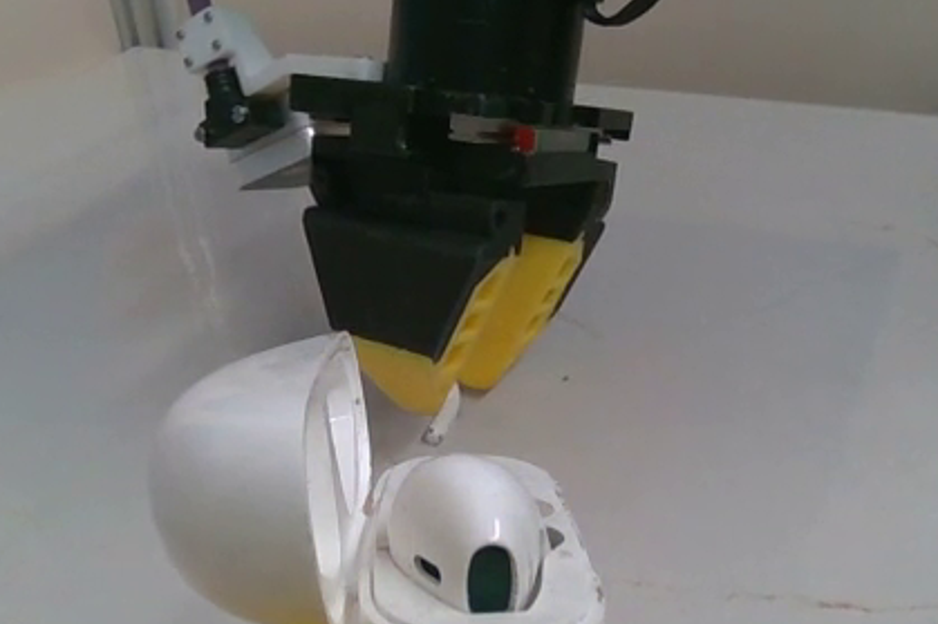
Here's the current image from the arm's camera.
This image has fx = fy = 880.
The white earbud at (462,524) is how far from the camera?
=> 0.069 m
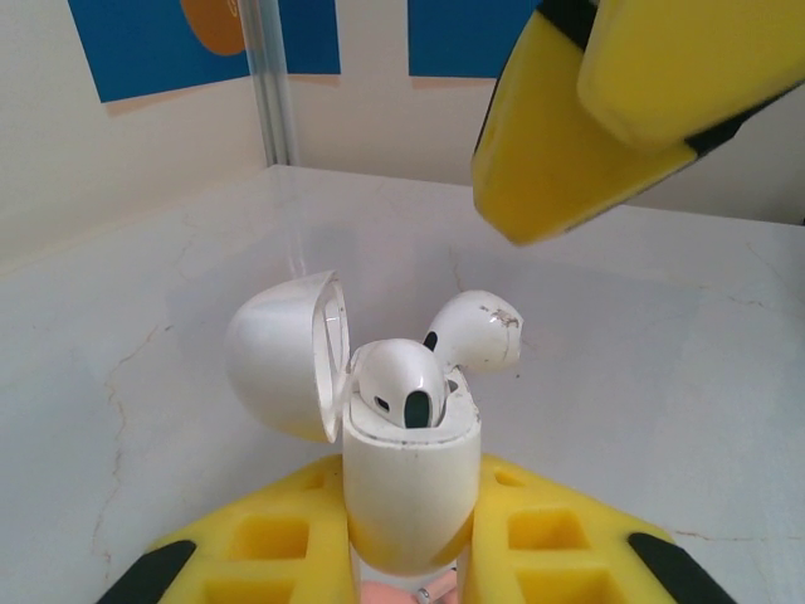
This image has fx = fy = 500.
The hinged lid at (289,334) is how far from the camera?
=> 0.074 m
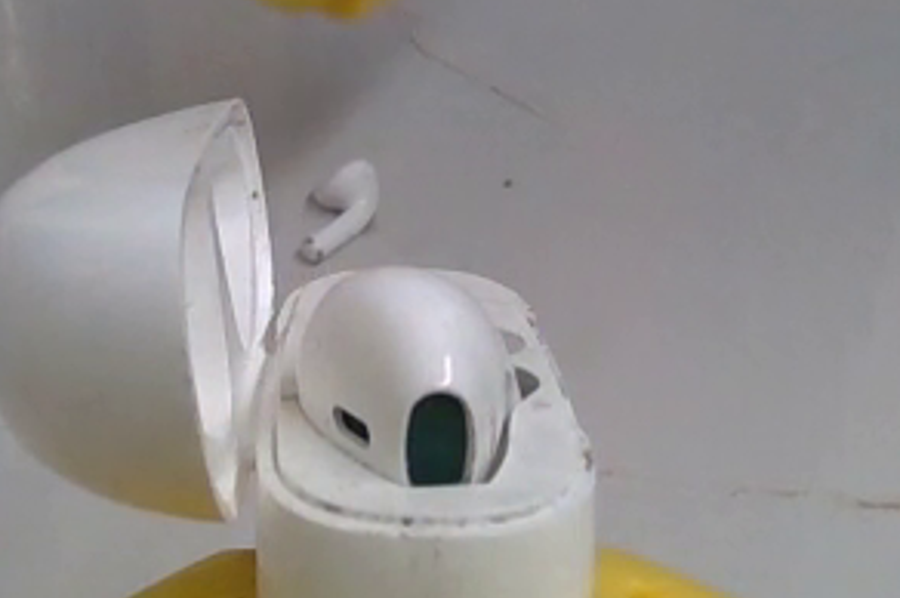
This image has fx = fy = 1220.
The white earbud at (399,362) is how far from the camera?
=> 0.070 m
